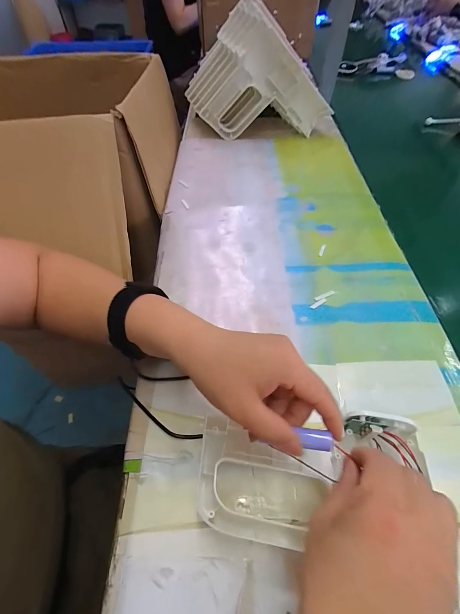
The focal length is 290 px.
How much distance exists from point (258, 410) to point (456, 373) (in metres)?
0.254

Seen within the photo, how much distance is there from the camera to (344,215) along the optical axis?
0.483m

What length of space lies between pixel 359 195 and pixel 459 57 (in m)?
0.961

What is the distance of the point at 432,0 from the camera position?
117.6 centimetres

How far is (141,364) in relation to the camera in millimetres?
322

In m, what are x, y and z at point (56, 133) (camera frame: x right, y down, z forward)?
(-0.230, -0.226, 0.391)

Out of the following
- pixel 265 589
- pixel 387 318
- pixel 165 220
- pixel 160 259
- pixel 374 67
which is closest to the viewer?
pixel 265 589

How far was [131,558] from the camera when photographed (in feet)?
0.701

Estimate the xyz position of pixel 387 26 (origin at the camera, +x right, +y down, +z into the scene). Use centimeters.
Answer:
(63.3, -112.4, 127.5)

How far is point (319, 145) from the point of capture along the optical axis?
0.633 meters

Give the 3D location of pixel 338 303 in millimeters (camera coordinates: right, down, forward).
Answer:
(137, -3, 372)

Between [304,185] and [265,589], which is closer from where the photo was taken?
[265,589]

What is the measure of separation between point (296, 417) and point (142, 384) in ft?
0.564

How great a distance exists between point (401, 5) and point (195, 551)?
6.439 feet

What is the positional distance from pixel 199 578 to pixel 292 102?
2.443 ft

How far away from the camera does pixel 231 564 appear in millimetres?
212

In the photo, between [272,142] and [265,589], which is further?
[272,142]

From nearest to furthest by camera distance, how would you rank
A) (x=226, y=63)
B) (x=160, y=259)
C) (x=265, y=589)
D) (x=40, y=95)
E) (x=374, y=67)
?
(x=265, y=589), (x=160, y=259), (x=226, y=63), (x=40, y=95), (x=374, y=67)

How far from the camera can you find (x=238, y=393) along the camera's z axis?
189 mm

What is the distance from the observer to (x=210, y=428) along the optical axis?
0.251 metres

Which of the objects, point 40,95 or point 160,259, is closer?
point 160,259

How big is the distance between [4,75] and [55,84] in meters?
0.100

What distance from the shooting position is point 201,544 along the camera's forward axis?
0.724 feet
